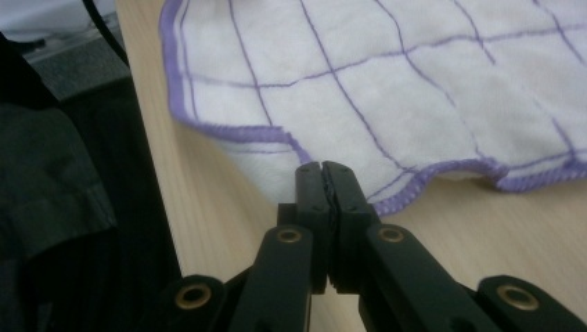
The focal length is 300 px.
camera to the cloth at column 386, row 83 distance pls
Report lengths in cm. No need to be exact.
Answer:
~15cm.
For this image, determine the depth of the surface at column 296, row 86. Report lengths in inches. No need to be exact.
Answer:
~6in.
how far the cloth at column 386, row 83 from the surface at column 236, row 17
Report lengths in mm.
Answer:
~98mm.
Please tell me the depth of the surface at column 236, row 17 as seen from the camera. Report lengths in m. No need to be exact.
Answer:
~0.18m.
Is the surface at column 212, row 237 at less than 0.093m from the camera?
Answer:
Nope.
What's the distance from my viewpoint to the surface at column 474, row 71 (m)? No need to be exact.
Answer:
~0.15m.
